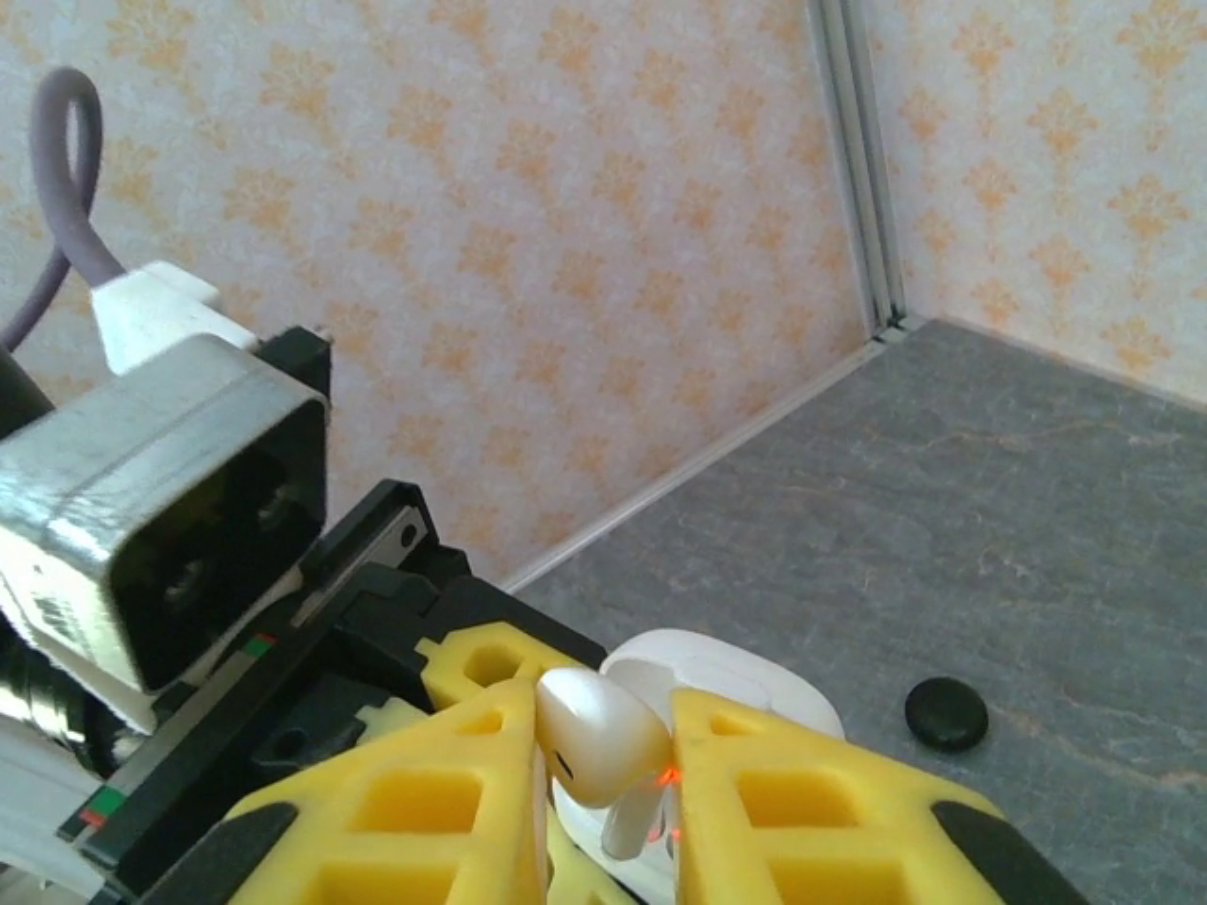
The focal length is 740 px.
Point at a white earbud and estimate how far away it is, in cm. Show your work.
Pixel: (606, 745)
Opposite edges: (560, 784), (658, 720)
Span in pixels = √((658 - 560)² + (784 - 720)²) = 117 px
Real span ≈ 1.4 cm
Distance = focal length × real span / span in pixels = 740 × 1.4 / 117 = 8.9 cm
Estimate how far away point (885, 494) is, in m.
0.651
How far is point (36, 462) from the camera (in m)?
0.093
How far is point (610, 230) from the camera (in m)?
0.711
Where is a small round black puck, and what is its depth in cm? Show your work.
Pixel: (945, 707)
Opposite edges: (906, 714), (987, 714)
Span in pixels = 987 - 906 = 81 px
Real span ≈ 4.8 cm
Distance = focal length × real span / span in pixels = 740 × 4.8 / 81 = 43.9 cm
